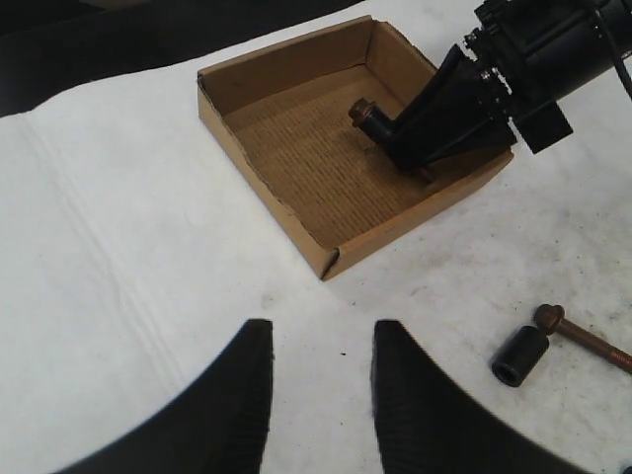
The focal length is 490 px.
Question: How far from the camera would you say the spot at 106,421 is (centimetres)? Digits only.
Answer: 23.2

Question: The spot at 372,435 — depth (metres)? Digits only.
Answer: 0.251

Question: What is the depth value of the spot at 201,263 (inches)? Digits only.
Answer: 11.2

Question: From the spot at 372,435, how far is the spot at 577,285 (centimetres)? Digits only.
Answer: 17.4

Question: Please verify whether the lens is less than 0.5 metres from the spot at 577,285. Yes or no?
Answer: Yes

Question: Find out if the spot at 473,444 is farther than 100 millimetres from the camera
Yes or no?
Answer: No

